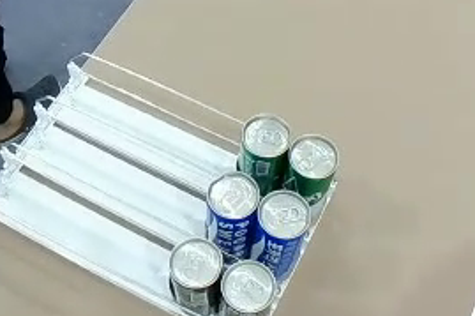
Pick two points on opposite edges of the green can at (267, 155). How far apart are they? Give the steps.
Real size ≈ 4.7 cm
Edge pixels: (241, 153), (286, 157)
Size in the image = √((286 - 241)² + (157 - 153)²) = 45 px
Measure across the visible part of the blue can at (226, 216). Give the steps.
Real size ≈ 4.4 cm
Edge pixels: (209, 216), (255, 216)
Size in the image = 255 - 209 = 46 px
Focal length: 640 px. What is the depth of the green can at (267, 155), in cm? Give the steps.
Distance from the camera = focal length × real size / size in the image = 640 × 4.7 / 45 = 66.8 cm
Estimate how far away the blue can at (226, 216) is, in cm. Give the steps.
Distance from the camera = focal length × real size / size in the image = 640 × 4.4 / 46 = 61.2 cm
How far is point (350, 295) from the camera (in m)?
0.713
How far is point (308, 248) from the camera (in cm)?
74.0
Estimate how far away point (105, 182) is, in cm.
77.0
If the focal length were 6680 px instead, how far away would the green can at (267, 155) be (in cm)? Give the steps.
Distance from the camera = focal length × real size / size in the image = 6680 × 4.7 / 45 = 697.7 cm
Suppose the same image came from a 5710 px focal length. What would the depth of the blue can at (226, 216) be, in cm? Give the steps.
Distance from the camera = focal length × real size / size in the image = 5710 × 4.4 / 46 = 546.2 cm
